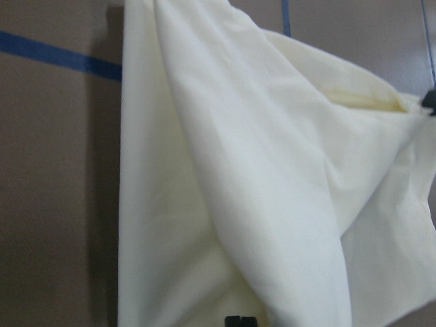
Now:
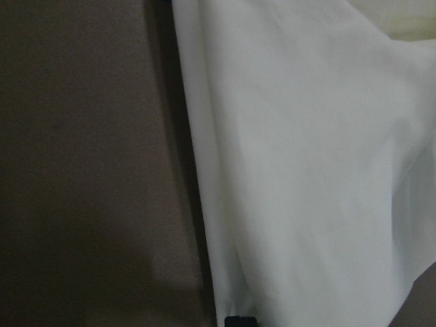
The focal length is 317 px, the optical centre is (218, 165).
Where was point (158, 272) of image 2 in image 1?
out of view
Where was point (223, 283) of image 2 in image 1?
out of view
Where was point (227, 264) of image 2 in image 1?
out of view
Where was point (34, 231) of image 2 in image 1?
out of view
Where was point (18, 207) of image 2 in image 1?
out of view
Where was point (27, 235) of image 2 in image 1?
out of view
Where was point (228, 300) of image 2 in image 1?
out of view
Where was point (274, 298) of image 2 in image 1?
out of view
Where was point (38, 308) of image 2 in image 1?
out of view
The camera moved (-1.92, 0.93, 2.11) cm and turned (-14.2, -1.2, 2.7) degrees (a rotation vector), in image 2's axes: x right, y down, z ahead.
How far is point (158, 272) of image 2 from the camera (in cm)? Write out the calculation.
Same point in image 1: out of view, so can't triangulate
Estimated depth ≈ 14.6 cm
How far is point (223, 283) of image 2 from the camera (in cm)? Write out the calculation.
Same point in image 1: out of view, so can't triangulate
Estimated depth ≈ 16.1 cm
